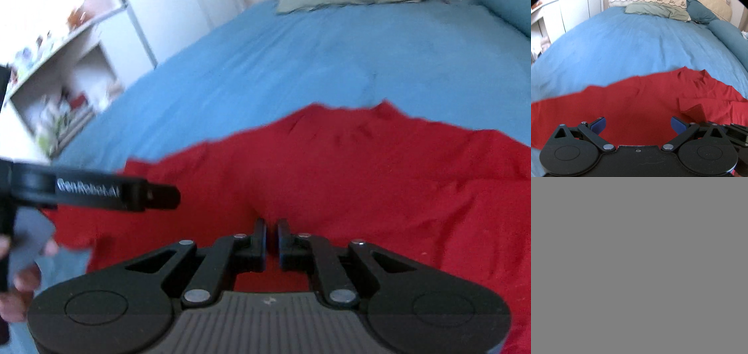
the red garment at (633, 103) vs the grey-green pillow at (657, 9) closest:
The red garment
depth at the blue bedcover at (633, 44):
338 millimetres
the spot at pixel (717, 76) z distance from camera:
287 millimetres
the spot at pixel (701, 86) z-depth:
241 millimetres
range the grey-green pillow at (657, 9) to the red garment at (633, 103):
895 millimetres
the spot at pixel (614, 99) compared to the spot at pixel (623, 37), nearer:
The spot at pixel (614, 99)
